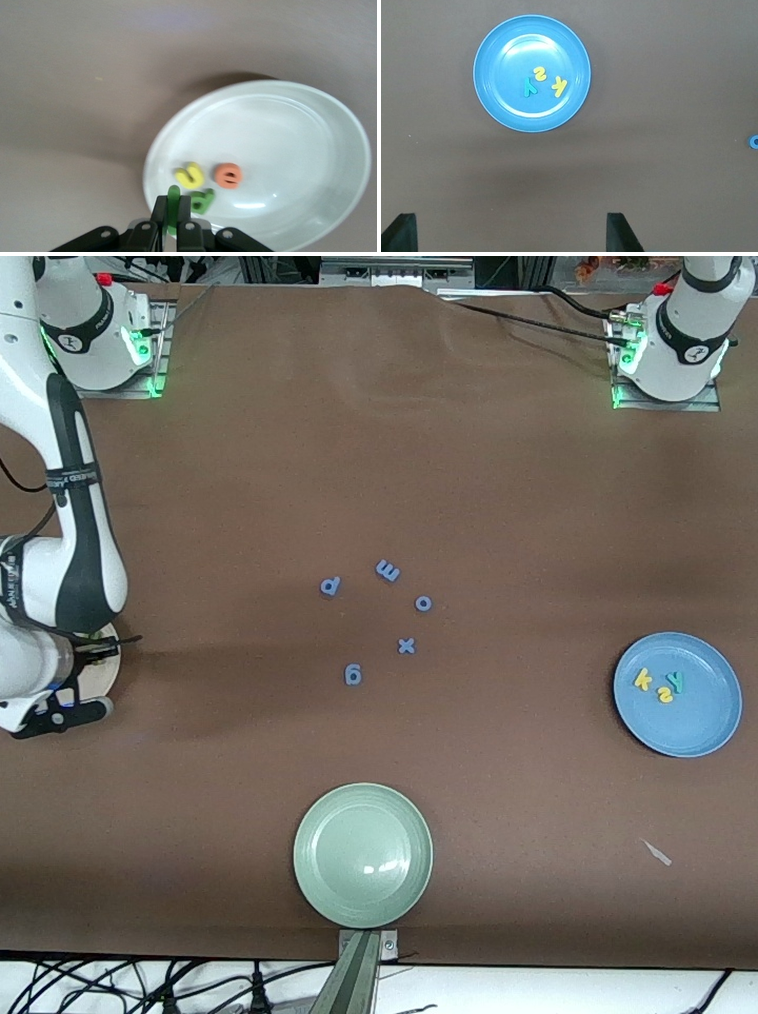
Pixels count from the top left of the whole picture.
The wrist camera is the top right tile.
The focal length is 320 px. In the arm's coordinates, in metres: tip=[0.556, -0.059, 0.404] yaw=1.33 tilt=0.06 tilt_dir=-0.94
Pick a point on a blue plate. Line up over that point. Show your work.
Blue plate: at (506, 104)
Going straight down, the gripper lands at: (536, 103)
Gap right in the picture ≈ -0.052 m
Gap up in the picture ≈ -0.001 m
Picture right, in the arm's axes = (cos(yaw), sin(yaw)) = (cos(1.33), sin(1.33)) = (0.238, 0.971)
Picture up, in the arm's axes = (-sin(yaw), cos(yaw)) = (-0.971, 0.238)
Move = gap right × picture right + gap up × picture up = -0.052 × (0.238, 0.971) + (-0.001) × (-0.971, 0.238) = (-0.011, -0.051) m
Goal = tip + move = (0.556, -0.059) + (-0.011, -0.051) = (0.545, -0.110) m
Distance to move = √((-0.011)² + (-0.051)²) = 0.052 m
Lined up before the move (within 0.02 m)? 0.052 ≥ 0.02, so no
